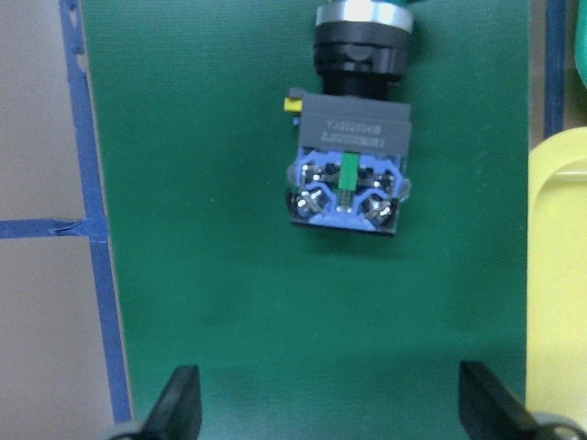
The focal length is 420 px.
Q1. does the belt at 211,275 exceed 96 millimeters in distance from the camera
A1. yes

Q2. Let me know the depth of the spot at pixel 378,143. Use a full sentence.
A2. The z-distance from the camera to the spot at pixel 378,143 is 123 millimeters.

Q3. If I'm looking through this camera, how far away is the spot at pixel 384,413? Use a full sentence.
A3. The range from the camera to the spot at pixel 384,413 is 161 millimeters.

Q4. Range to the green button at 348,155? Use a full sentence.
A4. The distance between the lens and the green button at 348,155 is 124 millimeters.

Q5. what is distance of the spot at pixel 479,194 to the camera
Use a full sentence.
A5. From the viewpoint of this photo, the spot at pixel 479,194 is 149 millimeters away.

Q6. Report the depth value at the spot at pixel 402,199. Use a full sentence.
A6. The camera's distance to the spot at pixel 402,199 comes out to 130 millimeters.

